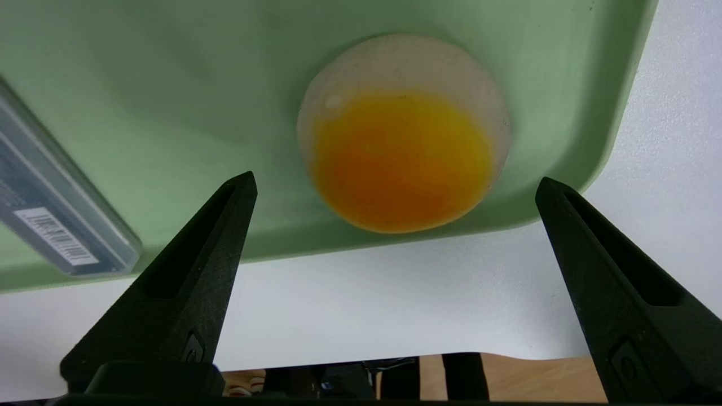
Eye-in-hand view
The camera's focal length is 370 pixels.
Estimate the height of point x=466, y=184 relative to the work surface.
approx. 0.033 m
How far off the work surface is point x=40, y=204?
approx. 0.017 m
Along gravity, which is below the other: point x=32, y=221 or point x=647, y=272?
point x=32, y=221
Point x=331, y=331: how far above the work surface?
approx. 0.000 m
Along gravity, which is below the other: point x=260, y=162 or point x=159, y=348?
point x=260, y=162
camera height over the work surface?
approx. 0.118 m
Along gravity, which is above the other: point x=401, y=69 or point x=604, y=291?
point x=604, y=291
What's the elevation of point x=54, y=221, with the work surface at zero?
approx. 0.017 m
